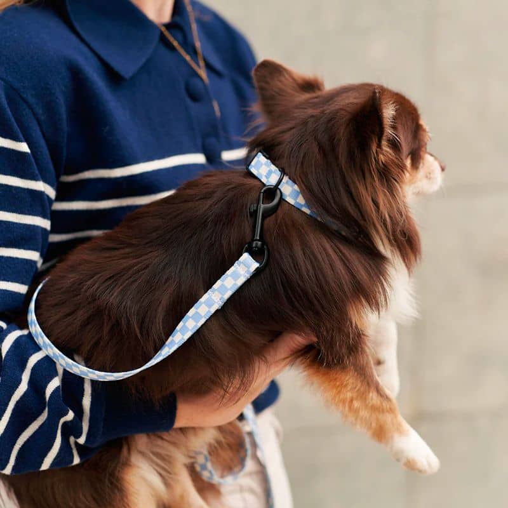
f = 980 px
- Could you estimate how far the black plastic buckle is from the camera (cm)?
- 77.2 cm
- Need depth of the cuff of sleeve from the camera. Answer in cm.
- 79.0 cm
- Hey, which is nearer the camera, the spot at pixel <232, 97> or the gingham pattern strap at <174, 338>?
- the gingham pattern strap at <174, 338>
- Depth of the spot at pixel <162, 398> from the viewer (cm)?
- 80.3 cm
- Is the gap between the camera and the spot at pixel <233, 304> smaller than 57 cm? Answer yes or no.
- no
